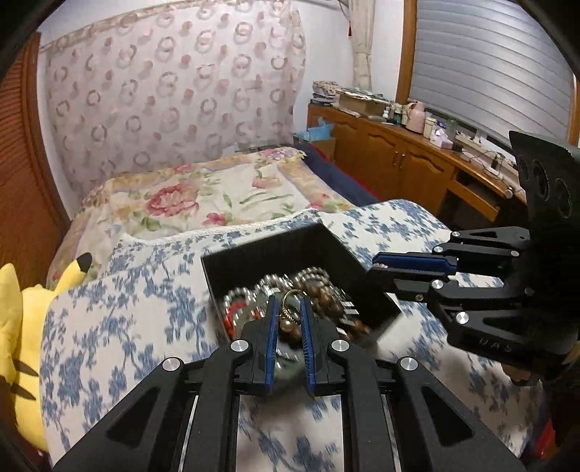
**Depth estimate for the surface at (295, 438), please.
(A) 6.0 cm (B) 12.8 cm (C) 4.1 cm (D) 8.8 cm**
B

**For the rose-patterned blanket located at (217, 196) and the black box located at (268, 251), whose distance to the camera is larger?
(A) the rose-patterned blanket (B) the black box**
A

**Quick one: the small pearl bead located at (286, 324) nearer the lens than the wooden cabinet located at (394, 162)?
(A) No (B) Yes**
B

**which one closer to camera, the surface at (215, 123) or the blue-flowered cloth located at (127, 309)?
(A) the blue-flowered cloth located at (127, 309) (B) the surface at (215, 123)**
A

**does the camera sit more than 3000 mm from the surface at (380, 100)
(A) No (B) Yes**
A

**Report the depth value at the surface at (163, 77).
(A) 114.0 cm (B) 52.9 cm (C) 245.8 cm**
A

